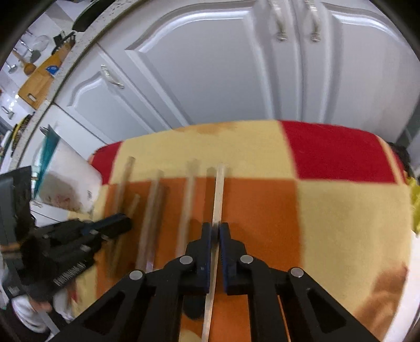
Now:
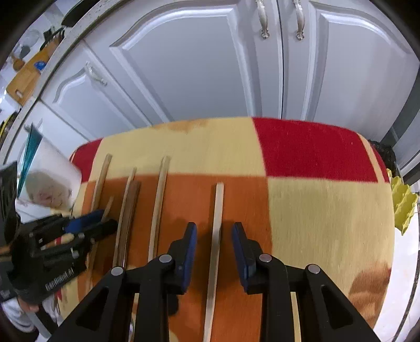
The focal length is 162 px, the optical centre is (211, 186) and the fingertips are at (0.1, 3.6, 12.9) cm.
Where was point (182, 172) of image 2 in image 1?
[211, 176]
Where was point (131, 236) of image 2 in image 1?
[158, 240]
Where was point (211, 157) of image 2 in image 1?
[240, 160]
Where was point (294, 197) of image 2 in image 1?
[321, 200]
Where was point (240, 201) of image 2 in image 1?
[269, 203]
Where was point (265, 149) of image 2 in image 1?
[293, 152]
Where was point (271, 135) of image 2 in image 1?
[298, 138]
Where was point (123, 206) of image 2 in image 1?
[147, 209]
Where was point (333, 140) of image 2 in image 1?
[355, 142]
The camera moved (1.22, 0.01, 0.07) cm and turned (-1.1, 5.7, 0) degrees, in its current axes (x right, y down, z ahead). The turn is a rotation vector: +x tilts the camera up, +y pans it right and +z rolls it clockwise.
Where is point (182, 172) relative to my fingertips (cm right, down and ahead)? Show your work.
In image 1: (211, 176)
Lens distortion: small
With the camera's turn undone = (211, 176) rotated by (1.1, -5.7, 0) degrees = (195, 173)
Parallax in x = 195 - 182 = 13 px
Pixels from centre = 195 - 211 = -16 px
Depth = (focal length * move right - pixels from centre * move ahead) / parallax = (162 * 1.22 - (-16) * 0.07) / 13 = (197.64 - (-1.12)) / 13 = 198.76 / 13 = 15.3 cm
Right of the camera = (x - centre x) * depth / focal length = (182 - 211) * 15.3 / 162 = -2.7 cm
Down from the camera = (y - centre y) * depth / focal length = (172 - 186) * 15.3 / 162 = -1.3 cm
From the fingertips = (right, down, depth) - fingertips = (-2.7, -1.3, 15.3) - (0.1, 3.6, 12.9) = (-2.8, -4.9, 2.4) cm
Between the fingers? no
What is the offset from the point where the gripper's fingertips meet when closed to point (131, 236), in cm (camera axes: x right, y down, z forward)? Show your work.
In image 1: (158, 240)
Lens distortion: too large to triangulate
Depth ~ 15.0 cm
Right of the camera ~ -8.5 cm
Down from the camera ~ 5.3 cm
From the fingertips = (right, down, depth) - fingertips = (-8.5, 5.3, 15.0) - (0.1, 3.6, 12.9) = (-8.6, 1.7, 2.1) cm
Between the fingers? no
